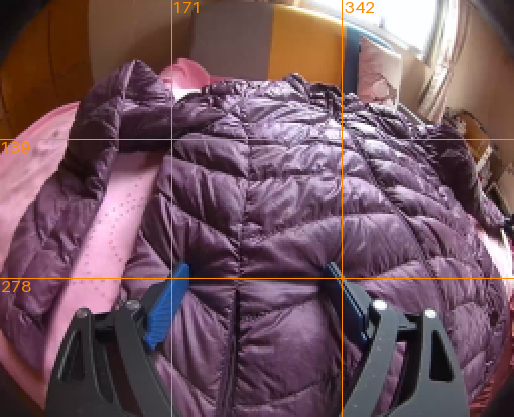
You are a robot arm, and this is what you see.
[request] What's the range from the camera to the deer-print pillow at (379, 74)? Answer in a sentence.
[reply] Along the camera's viewing axis, the deer-print pillow at (379, 74) is 63.5 cm out.
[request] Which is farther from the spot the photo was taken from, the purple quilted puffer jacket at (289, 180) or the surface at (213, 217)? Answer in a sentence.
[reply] Measured from the camera, the farther of the purple quilted puffer jacket at (289, 180) and the surface at (213, 217) is the purple quilted puffer jacket at (289, 180).
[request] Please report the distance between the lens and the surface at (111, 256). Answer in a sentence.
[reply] The camera is separated from the surface at (111, 256) by 10.9 cm.
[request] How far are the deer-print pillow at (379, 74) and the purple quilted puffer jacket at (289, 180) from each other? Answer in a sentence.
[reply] The estimated distance from the purple quilted puffer jacket at (289, 180) to the deer-print pillow at (379, 74) is 98.3 cm.
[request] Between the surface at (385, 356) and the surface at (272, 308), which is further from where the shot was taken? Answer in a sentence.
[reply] For the surface at (272, 308) versus the surface at (385, 356), the deeper object is the surface at (272, 308).
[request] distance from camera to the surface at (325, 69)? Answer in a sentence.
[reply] The picture puts the surface at (325, 69) at a depth of 72.2 cm.
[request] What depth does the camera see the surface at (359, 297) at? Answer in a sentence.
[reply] Looking through the camera, the surface at (359, 297) is about 7.7 cm away.
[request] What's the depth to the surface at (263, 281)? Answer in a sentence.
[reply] Judging by eye, the surface at (263, 281) is 10.6 cm from the camera.
